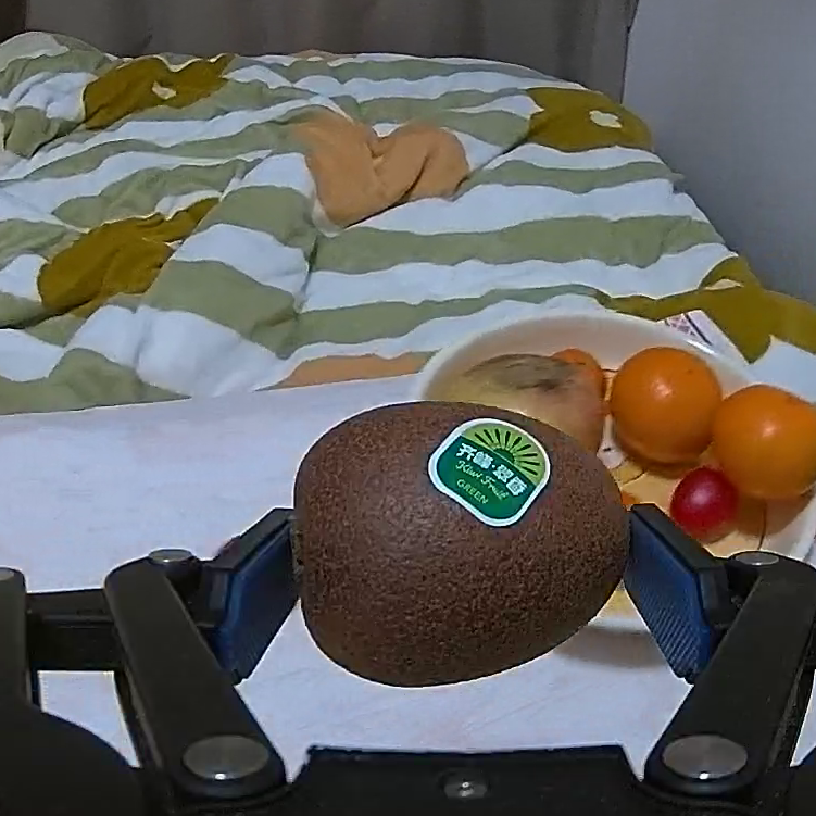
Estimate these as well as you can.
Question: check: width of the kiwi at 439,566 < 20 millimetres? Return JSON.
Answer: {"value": false}

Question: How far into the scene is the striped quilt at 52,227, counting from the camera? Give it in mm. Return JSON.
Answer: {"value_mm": 791}

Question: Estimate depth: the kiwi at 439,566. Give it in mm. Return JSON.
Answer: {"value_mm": 121}

